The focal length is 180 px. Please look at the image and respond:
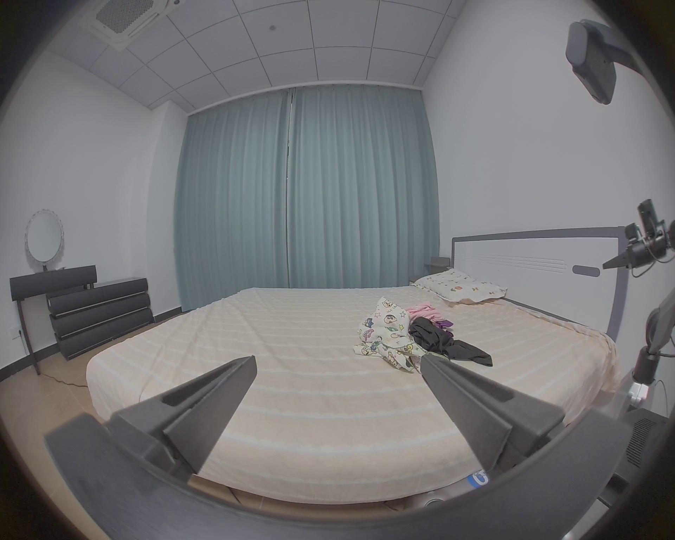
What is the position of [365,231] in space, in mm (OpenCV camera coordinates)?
(310, -408, 1906)

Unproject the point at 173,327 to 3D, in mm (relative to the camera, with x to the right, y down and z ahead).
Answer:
(-788, 279, 680)

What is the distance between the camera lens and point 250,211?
190.1 centimetres

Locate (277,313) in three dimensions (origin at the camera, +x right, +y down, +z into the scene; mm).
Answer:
(-332, 242, 985)

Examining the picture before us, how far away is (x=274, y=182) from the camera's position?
1.86m

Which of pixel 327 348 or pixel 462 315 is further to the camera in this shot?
pixel 462 315

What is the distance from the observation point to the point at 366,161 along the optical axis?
1.82 meters

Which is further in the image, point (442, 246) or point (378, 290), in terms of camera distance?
point (442, 246)

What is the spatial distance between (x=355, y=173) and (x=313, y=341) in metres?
1.79

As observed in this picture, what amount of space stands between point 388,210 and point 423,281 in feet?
2.83

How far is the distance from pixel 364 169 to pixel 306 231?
3.041 feet

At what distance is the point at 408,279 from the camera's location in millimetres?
1979

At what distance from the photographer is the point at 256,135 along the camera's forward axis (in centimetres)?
179.2

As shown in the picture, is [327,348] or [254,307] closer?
[327,348]

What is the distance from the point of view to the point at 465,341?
0.58 metres

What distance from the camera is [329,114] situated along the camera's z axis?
1.76 metres

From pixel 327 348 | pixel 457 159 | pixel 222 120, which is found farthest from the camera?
pixel 222 120

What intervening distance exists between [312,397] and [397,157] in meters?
2.26

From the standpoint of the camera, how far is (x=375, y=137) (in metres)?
1.79

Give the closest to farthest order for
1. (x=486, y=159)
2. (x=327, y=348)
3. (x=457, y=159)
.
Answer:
(x=327, y=348) < (x=486, y=159) < (x=457, y=159)

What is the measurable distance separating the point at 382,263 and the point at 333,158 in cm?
128.4

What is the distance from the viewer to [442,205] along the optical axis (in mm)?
1774

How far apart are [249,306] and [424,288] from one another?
133.2cm
